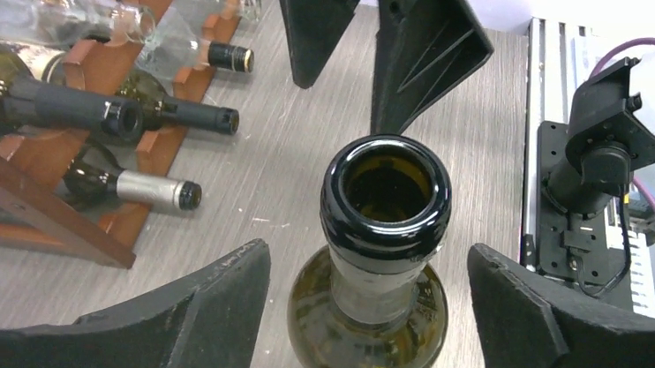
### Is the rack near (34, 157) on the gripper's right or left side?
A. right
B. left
B

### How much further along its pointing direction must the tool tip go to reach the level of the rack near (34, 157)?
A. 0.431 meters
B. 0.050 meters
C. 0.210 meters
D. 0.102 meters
D

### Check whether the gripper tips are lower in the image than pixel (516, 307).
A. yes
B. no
B

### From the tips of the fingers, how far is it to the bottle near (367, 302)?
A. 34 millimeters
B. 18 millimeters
A

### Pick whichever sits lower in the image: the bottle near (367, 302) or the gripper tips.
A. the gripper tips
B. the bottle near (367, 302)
B

